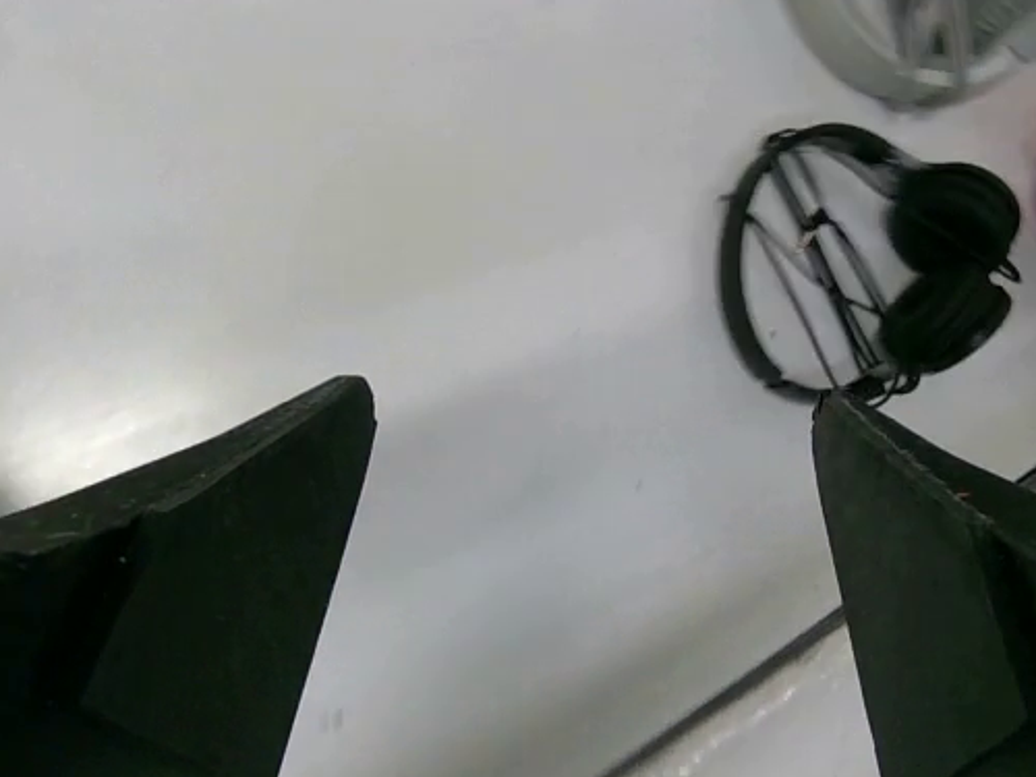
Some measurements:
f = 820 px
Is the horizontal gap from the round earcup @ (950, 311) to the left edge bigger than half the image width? Yes.
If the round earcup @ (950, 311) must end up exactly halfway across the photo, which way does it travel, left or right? Left.
